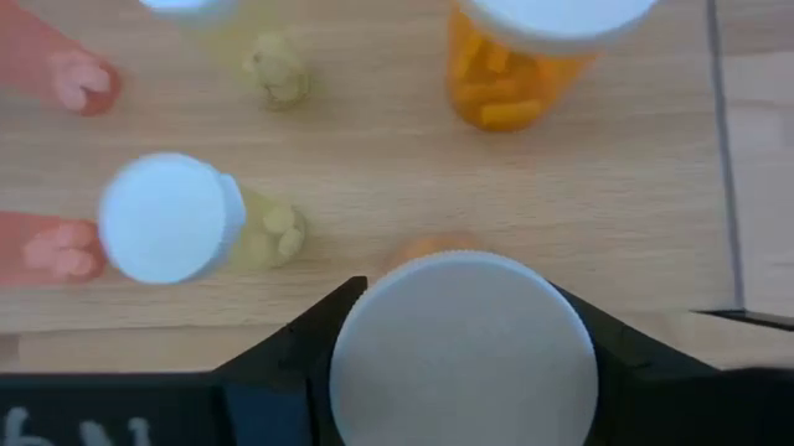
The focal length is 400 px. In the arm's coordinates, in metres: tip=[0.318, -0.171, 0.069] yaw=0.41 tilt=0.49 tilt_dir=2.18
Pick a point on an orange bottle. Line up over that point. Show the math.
Orange bottle: pixel (462, 335)
Where the gripper would land: (441, 293)
Gap right in the image ≈ 0.004 m
Gap up in the image ≈ -0.006 m
Image right, in the arm's axes = (cos(yaw), sin(yaw)) = (cos(0.41), sin(0.41)) = (0.917, 0.399)
Image up, in the arm's axes = (-sin(yaw), cos(yaw)) = (-0.399, 0.917)
Move = gap right × image right + gap up × image up = 0.004 × (0.917, 0.399) + (-0.006) × (-0.399, 0.917) = (0.006, -0.004) m
Goal = tip + move = (0.318, -0.171) + (0.006, -0.004) = (0.324, -0.175) m
Length of the move = √(0.006² + (-0.004)²) = 0.007 m
Lined up to begin with (within 0.02 m)? 0.007 < 0.02, so yes
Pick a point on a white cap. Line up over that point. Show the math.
White cap: pixel (354, 335)
Where the gripper would land: (441, 293)
Gap right in the image ≈ -0.016 m
Gap up in the image ≈ -0.006 m
Image right, in the arm's axes = (cos(yaw), sin(yaw)) = (cos(0.41), sin(0.41)) = (0.917, 0.399)
Image up, in the arm's axes = (-sin(yaw), cos(yaw)) = (-0.399, 0.917)
Move = gap right × image right + gap up × image up = -0.016 × (0.917, 0.399) + (-0.006) × (-0.399, 0.917) = (-0.012, -0.012) m
Goal = tip + move = (0.318, -0.171) + (-0.012, -0.012) = (0.306, -0.183) m
Length of the move = √((-0.012)² + (-0.012)²) = 0.017 m
Lined up to begin with (within 0.02 m)? 0.017 < 0.02, so yes
